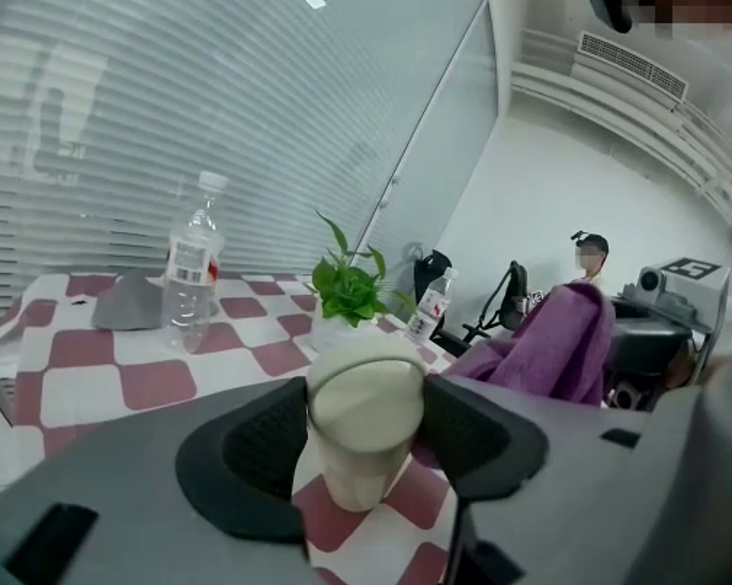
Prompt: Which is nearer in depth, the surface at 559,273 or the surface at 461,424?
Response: The surface at 461,424.

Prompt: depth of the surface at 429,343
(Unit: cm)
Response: 65.7 cm.

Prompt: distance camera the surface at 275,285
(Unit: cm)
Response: 54.9 cm.

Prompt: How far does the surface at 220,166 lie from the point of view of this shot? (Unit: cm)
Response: 34.1 cm.

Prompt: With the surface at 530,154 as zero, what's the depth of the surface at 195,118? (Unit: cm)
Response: -118.4 cm.

